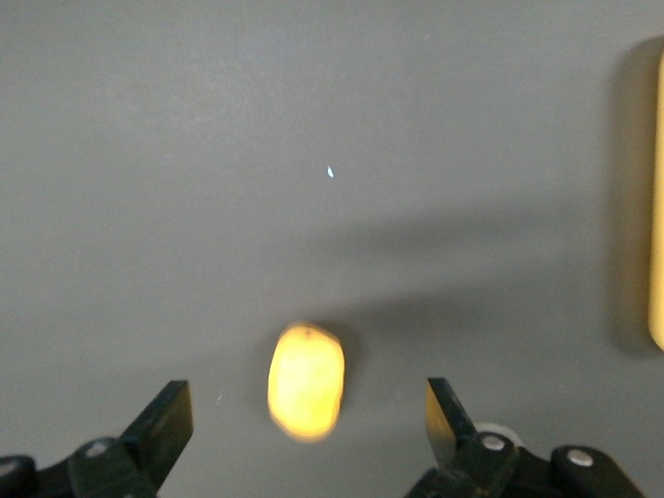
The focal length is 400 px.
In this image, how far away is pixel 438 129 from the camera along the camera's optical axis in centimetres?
31.1

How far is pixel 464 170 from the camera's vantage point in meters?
0.32

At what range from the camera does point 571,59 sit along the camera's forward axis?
0.986ft

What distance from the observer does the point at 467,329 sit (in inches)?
13.71

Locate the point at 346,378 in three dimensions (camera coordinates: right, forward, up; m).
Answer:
(0.010, 0.358, -0.111)

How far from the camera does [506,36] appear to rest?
0.974 ft

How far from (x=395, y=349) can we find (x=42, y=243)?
30.8 cm

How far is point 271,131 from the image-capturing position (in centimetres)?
31.0

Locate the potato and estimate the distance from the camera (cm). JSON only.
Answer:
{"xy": [306, 381], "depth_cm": 29.6}

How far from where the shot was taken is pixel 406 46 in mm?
298

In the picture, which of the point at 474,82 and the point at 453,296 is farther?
the point at 453,296

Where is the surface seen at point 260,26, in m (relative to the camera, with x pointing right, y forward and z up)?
(-0.055, 0.293, 0.167)

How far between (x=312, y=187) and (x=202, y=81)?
114 millimetres

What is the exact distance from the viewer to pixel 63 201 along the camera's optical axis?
31.9cm

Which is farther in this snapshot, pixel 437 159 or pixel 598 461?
pixel 437 159

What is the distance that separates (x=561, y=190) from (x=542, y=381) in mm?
170

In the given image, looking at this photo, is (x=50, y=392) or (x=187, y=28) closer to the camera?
(x=187, y=28)

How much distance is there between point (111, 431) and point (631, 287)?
0.48 meters
